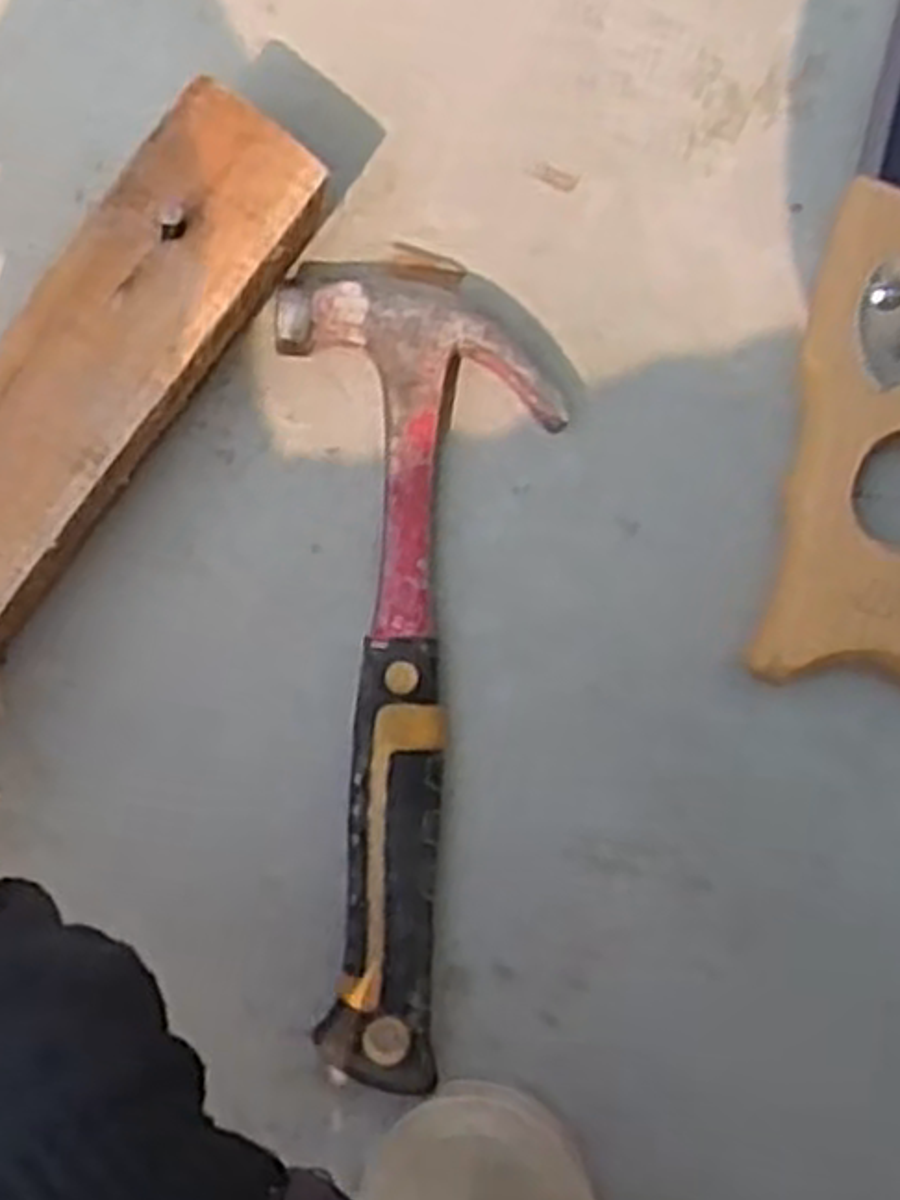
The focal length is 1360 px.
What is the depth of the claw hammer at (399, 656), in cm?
47.3
